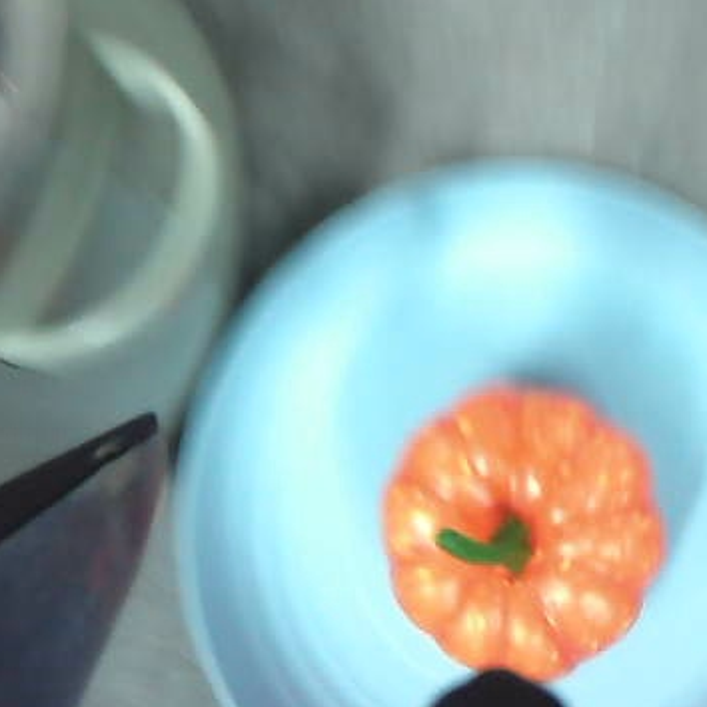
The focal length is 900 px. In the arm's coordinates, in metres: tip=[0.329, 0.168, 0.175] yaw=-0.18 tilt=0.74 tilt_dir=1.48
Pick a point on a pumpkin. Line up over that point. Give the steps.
Pumpkin: at (522, 530)
Where the gripper would land: (511, 512)
Offset right in the image: about 0.003 m
Offset up in the image: about -0.005 m
Image right, in the arm's axes = (cos(yaw), sin(yaw)) = (cos(-0.18), sin(-0.18)) = (0.984, -0.179)
Image up, in the arm's axes = (-sin(yaw), cos(yaw)) = (0.179, 0.984)
Move = offset right * image right + offset up * image up = 0.003 * (0.984, -0.179) + (-0.005) * (0.179, 0.984) = (0.002, -0.005) m
Goal = tip + move = (0.329, 0.168) + (0.002, -0.005) = (0.331, 0.163) m
Length of the move = sqrt(0.002^2 + (-0.005)^2) = 0.005 m
Already lined up (within 0.02 m)? 0.005 < 0.02, so yes
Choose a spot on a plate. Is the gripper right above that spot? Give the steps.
Plate: at (468, 270)
Where the gripper would land: (511, 512)
Offset right in the image: about -0.017 m
Offset up in the image: about 0.085 m
Image right, in the arm's axes = (cos(yaw), sin(yaw)) = (cos(-0.18), sin(-0.18)) = (0.984, -0.179)
Image up, in the arm's axes = (-sin(yaw), cos(yaw)) = (0.179, 0.984)
Move = offset right * image right + offset up * image up = -0.017 * (0.984, -0.179) + 0.085 * (0.179, 0.984) = (-0.002, 0.087) m
Goal = tip + move = (0.329, 0.168) + (-0.002, 0.087) = (0.327, 0.255) m
Length of the move = sqrt((-0.002)^2 + 0.087^2) = 0.087 m
Lined up (within 0.02 m)? 0.087 >= 0.02, so no
